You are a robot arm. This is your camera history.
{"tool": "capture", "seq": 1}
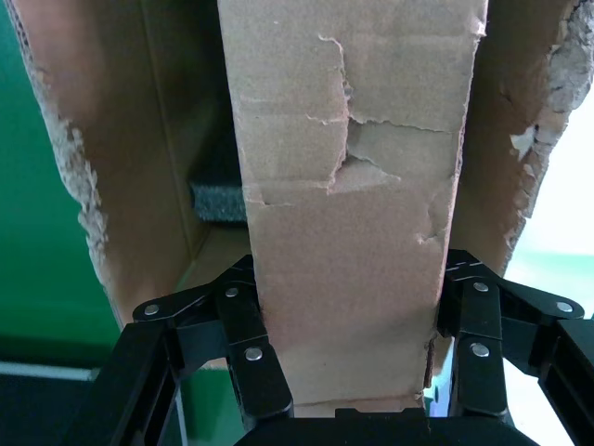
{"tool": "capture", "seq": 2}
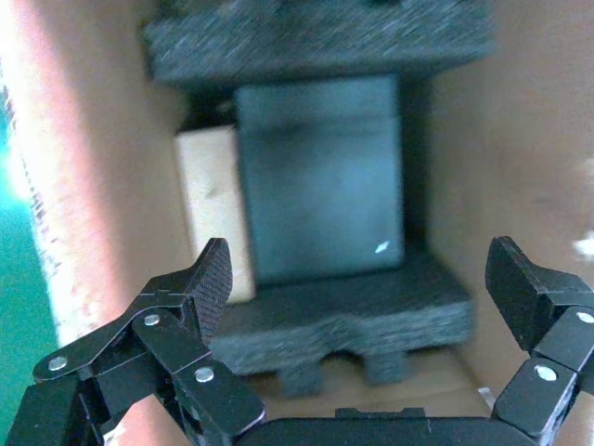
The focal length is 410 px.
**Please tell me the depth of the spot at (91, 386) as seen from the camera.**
9.7 cm.

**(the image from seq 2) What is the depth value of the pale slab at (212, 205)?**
41.3 cm.

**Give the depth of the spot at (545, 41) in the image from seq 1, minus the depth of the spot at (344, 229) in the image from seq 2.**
-21.1 cm.

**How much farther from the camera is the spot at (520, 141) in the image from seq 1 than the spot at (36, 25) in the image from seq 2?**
4.2 cm.

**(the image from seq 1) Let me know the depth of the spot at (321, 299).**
11.9 cm.

